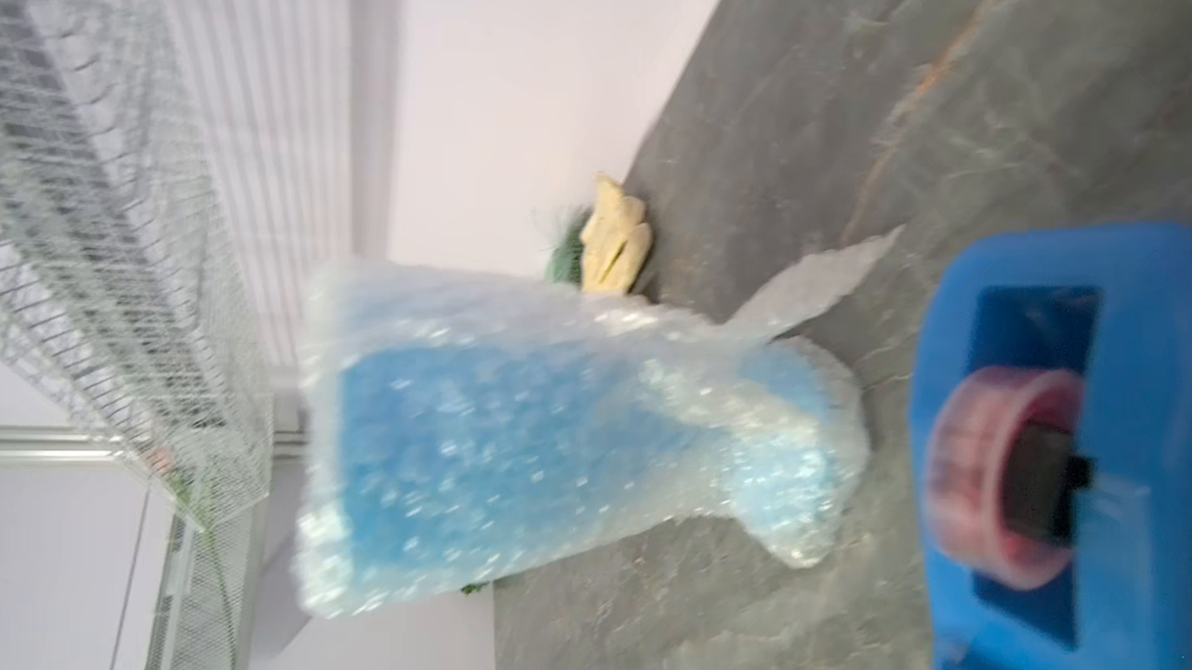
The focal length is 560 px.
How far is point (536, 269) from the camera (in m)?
0.559
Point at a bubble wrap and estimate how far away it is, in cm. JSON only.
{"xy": [531, 417], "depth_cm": 14.5}
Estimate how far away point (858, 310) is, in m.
0.210
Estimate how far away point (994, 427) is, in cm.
10.3
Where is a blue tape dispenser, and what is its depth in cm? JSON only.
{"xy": [1140, 362], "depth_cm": 9.0}
